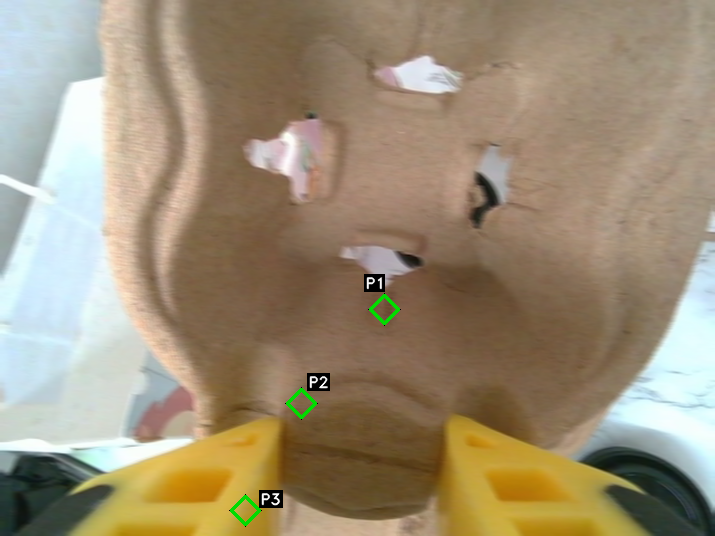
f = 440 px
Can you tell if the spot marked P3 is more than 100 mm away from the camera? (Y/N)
N

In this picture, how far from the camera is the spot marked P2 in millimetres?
88

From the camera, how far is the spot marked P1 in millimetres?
104

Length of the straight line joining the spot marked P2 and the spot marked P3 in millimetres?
27

